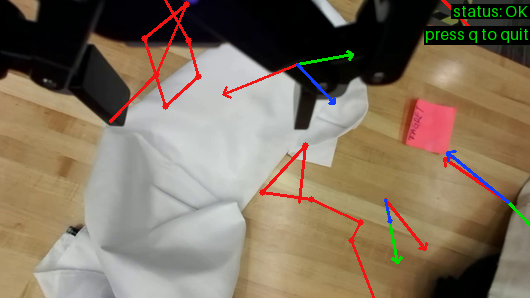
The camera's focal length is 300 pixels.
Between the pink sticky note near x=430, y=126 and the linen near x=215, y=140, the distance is 13.2 in.
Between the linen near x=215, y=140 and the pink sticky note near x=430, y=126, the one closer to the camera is the linen.
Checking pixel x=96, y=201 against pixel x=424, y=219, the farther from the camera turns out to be pixel x=424, y=219.
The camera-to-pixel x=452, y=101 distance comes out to 19.5 in.
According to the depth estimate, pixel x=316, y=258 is 17.0 in from the camera.
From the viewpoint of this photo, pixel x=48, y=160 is 15.6 in away.
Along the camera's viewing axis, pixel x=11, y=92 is 15.6 in out.
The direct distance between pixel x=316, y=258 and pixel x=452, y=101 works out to 13.2 in.
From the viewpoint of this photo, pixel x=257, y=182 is 16.7 in away.
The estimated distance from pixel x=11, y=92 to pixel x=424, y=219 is 23.9 in.
